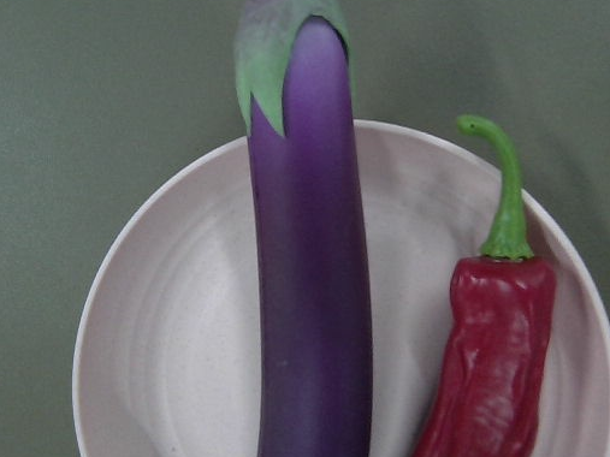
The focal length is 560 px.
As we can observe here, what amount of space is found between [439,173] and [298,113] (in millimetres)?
64

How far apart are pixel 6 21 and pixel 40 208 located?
8.9 centimetres

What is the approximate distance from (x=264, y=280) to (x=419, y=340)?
0.244 feet

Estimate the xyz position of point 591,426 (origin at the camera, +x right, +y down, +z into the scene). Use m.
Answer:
(0.100, 0.069, 0.193)

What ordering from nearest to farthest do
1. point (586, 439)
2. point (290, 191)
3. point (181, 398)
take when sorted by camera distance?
point (290, 191)
point (586, 439)
point (181, 398)

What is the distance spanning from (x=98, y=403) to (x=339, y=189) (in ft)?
0.41

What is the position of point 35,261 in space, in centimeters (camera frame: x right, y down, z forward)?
(-12.0, 1.5, 25.3)

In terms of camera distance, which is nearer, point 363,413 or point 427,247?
point 363,413

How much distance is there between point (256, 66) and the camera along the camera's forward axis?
173 millimetres

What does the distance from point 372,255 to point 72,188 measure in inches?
5.35

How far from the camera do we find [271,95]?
170 mm

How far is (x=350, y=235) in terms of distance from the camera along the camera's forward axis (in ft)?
0.57

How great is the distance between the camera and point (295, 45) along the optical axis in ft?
0.56

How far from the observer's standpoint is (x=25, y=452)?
250mm

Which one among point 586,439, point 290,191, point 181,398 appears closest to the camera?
point 290,191

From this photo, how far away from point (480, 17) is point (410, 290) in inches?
4.45

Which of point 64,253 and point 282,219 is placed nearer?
point 282,219

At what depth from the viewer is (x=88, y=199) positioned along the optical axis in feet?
0.82

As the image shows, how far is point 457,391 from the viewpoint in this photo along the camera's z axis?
0.662 ft

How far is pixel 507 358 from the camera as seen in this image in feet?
0.65

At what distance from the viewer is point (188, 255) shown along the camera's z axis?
22.6cm

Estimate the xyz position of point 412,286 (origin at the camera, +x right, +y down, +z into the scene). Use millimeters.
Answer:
(42, 23, 219)

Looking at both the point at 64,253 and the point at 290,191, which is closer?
the point at 290,191
